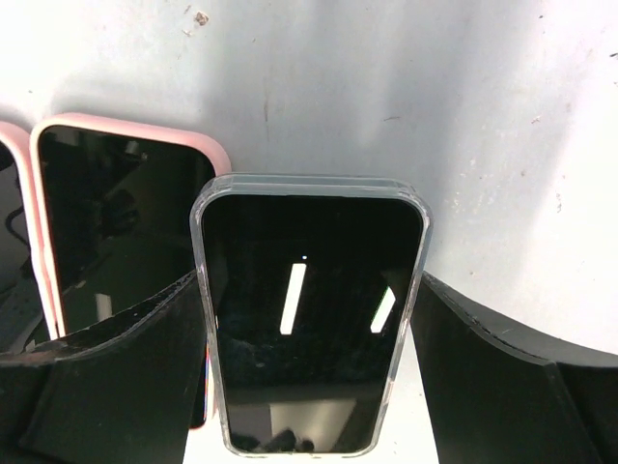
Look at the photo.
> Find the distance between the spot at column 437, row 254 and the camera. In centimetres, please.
15.8 cm
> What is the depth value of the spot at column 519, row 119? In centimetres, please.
13.5 cm
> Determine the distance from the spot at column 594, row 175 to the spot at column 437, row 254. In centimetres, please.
6.4 cm
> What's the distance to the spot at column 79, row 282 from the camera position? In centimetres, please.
17.4 cm
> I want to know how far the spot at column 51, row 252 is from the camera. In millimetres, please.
163 mm
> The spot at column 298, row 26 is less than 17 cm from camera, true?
Yes
